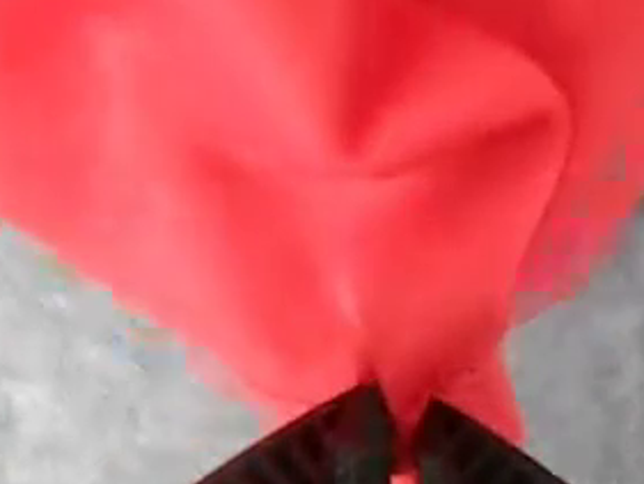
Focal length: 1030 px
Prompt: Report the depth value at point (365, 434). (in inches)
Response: 4.8

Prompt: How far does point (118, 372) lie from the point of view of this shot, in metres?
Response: 0.205

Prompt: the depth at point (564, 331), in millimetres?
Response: 176

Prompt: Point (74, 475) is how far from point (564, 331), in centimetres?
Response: 10.9

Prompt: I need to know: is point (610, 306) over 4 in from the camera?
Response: yes

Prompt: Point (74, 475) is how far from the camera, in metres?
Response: 0.224

